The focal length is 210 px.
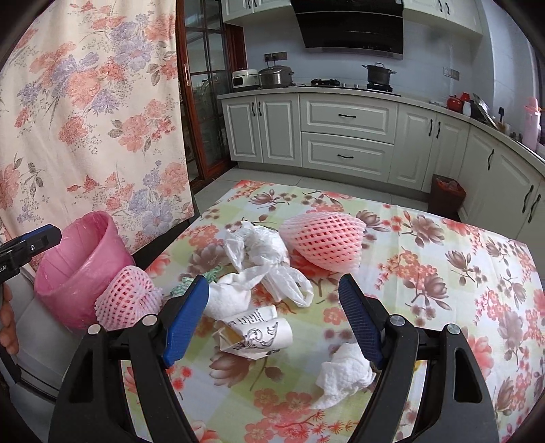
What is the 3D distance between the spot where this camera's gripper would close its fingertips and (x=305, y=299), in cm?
12.7

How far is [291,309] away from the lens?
24.4 cm

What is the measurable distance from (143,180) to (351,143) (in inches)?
55.82

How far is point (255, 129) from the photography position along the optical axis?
173.0 cm

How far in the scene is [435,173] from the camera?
1.216 m

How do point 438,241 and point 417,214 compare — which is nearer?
point 438,241

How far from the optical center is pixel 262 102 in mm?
1541

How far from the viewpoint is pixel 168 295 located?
0.890ft

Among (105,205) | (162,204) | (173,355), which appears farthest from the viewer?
(162,204)

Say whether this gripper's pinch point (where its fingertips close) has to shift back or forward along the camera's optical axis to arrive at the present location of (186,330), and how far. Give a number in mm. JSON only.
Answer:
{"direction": "back", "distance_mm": 49}

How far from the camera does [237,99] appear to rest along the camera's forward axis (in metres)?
1.604

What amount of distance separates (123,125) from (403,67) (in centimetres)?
207.2

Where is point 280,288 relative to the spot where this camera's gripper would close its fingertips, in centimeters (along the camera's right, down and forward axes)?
(0.6, 3.9, 11.3)

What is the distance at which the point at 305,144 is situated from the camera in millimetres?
1624

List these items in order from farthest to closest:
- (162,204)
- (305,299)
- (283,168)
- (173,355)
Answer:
1. (283,168)
2. (162,204)
3. (305,299)
4. (173,355)

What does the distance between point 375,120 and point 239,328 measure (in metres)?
1.560

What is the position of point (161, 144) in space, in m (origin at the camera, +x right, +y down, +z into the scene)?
(-0.365, -0.261, 0.574)

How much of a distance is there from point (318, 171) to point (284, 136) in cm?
42.4

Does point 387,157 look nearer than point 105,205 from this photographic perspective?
No

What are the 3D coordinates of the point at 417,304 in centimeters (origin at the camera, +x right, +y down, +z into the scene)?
(19.1, 10.5, 21.8)

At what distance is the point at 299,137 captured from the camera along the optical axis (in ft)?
5.264

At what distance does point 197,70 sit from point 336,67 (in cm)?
131.7

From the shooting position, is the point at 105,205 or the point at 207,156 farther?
the point at 207,156

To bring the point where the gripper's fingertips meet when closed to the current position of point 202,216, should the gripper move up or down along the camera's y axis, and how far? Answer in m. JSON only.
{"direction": "up", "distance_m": 0.054}

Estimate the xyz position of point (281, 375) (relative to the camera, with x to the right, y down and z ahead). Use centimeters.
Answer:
(0.8, 15.8, 18.0)

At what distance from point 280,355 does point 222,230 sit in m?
0.245

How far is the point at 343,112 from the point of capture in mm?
1318
